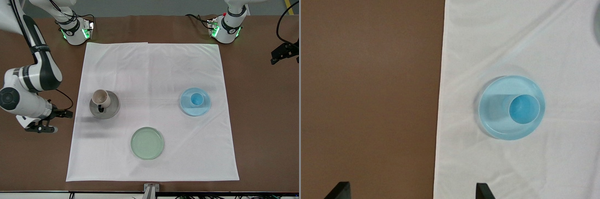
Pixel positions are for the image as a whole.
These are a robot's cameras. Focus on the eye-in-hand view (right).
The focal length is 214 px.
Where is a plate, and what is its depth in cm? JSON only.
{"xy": [493, 118], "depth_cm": 60.7}
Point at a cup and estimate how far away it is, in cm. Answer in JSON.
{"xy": [523, 109], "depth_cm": 57.3}
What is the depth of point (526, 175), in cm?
64.3
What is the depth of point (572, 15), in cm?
55.3
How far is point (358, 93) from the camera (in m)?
0.615
